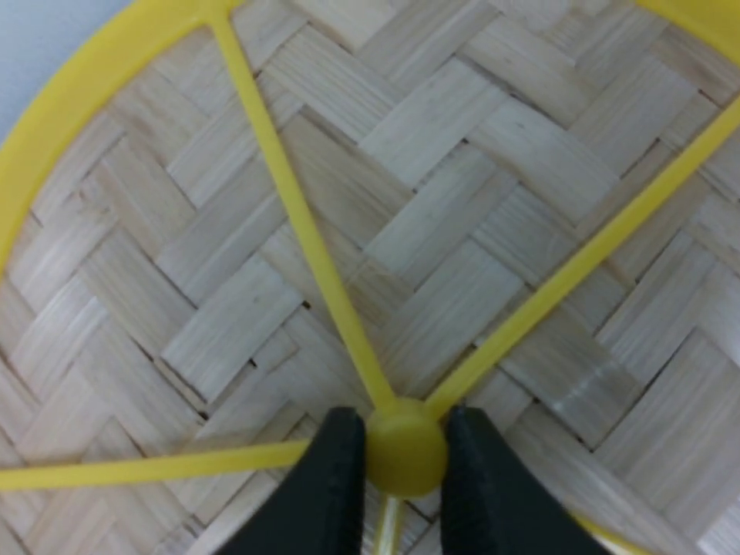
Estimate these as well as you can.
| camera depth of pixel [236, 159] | 14.4 centimeters |
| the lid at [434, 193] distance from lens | 13.8 centimeters |
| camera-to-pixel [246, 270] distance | 13.8 centimeters |
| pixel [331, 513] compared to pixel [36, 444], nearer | pixel [331, 513] |
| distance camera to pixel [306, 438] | 12.8 centimeters |
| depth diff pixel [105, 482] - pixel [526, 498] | 4.7 centimeters |
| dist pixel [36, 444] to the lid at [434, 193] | 9.2 centimeters |
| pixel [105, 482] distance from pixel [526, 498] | 8.4 centimeters |
